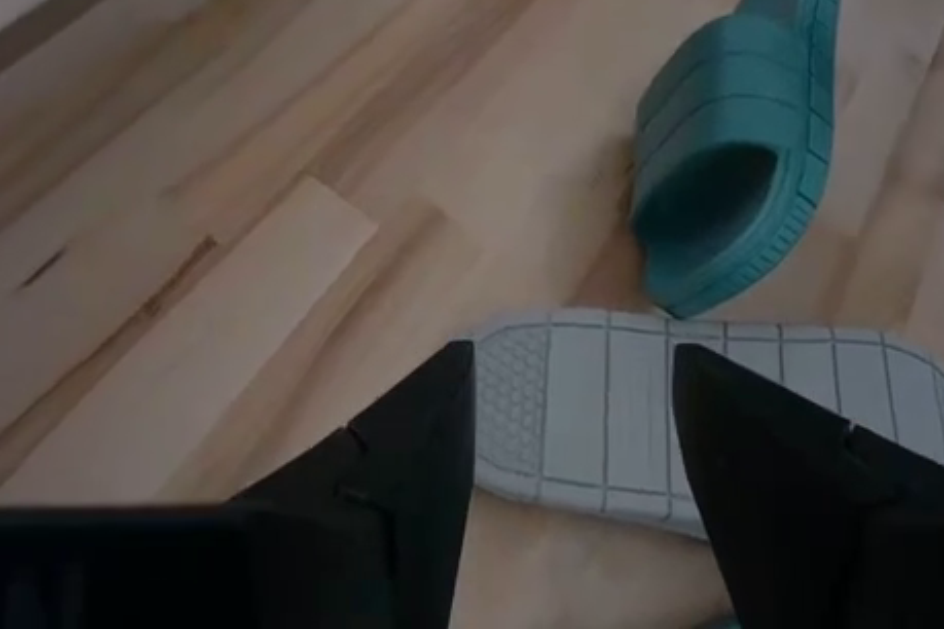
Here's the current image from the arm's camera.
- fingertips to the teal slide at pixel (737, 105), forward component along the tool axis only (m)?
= 0.192
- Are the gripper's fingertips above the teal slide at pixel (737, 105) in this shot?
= no
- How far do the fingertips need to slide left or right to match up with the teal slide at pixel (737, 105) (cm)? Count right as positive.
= 8.4
